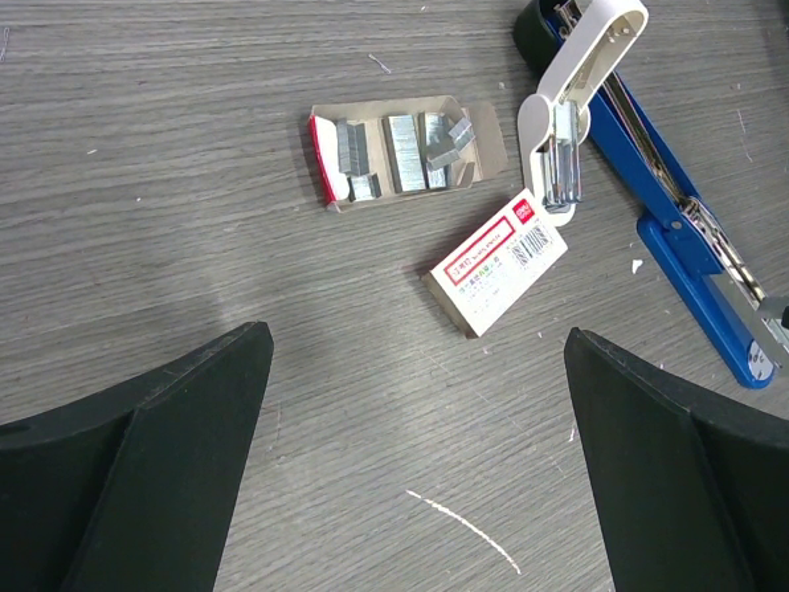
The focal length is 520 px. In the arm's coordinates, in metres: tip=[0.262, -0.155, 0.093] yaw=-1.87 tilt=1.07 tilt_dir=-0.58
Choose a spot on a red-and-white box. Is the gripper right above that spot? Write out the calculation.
Red-and-white box: pixel (507, 254)
Spot straight below the gripper: (332, 336)
Gap right in the image ≈ 0.077 m
Gap up in the image ≈ 0.038 m
Image right, in the arm's axes = (cos(yaw), sin(yaw)) = (cos(-1.87), sin(-1.87)) = (-0.295, -0.956)
Image up, in the arm's axes = (-sin(yaw), cos(yaw)) = (0.956, -0.295)
Move = gap right × image right + gap up × image up = 0.077 × (-0.295, -0.956) + 0.038 × (0.956, -0.295) = (0.014, -0.085) m
Target = tip + move = (0.262, -0.155) + (0.014, -0.085) = (0.276, -0.240) m
Distance to move = √(0.014² + (-0.085)²) = 0.086 m
Lined up (within 0.02 m)? 0.086 ≥ 0.02, so no
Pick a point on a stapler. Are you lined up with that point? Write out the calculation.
Stapler: pixel (678, 227)
Spot straight below the gripper: (332, 336)
Gap right in the image ≈ 0.193 m
Gap up in the image ≈ 0.063 m
Image right, in the arm's axes = (cos(yaw), sin(yaw)) = (cos(-1.87), sin(-1.87)) = (-0.295, -0.956)
Image up, in the arm's axes = (-sin(yaw), cos(yaw)) = (0.956, -0.295)
Move = gap right × image right + gap up × image up = 0.193 × (-0.295, -0.956) + 0.063 × (0.956, -0.295) = (0.003, -0.203) m
Target = tip + move = (0.262, -0.155) + (0.003, -0.203) = (0.265, -0.358) m
Distance to move = √(0.003² + (-0.203)²) = 0.203 m
Lined up (within 0.02 m)? 0.203 ≥ 0.02, so no
